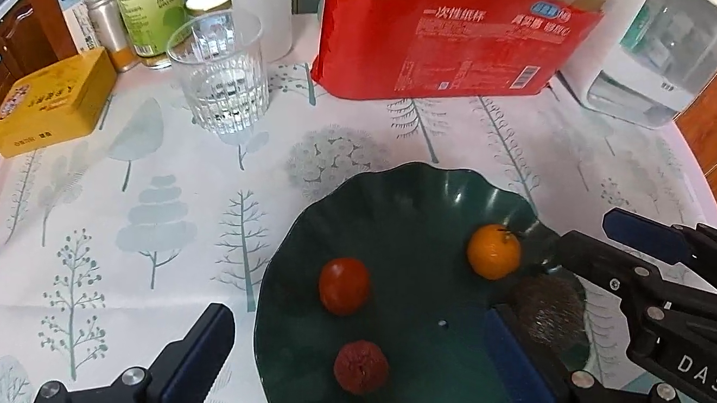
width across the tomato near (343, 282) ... 3.2 cm.
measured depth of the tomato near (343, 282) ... 20.0 cm.
